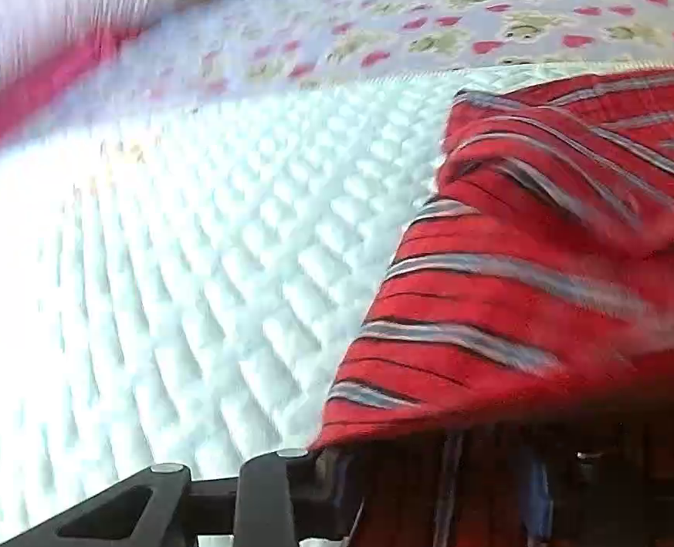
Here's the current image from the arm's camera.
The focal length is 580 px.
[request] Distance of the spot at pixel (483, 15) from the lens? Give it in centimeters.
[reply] 54.4 cm
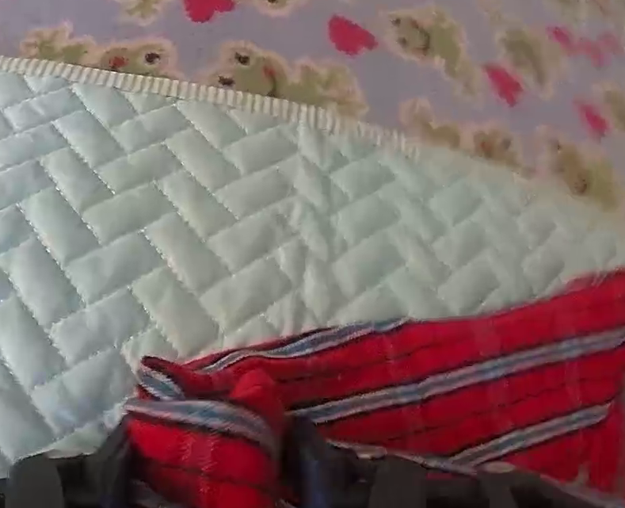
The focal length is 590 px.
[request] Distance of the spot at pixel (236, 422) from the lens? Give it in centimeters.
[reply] 11.8 cm
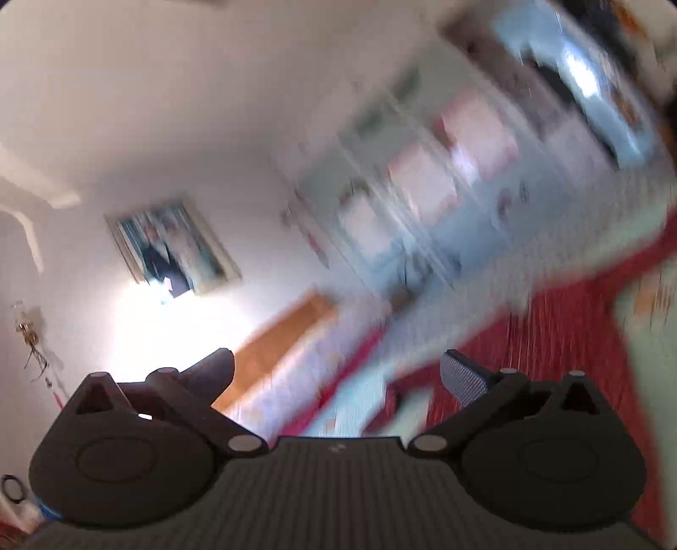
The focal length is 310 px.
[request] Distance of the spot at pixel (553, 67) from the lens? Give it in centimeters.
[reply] 163.9 cm
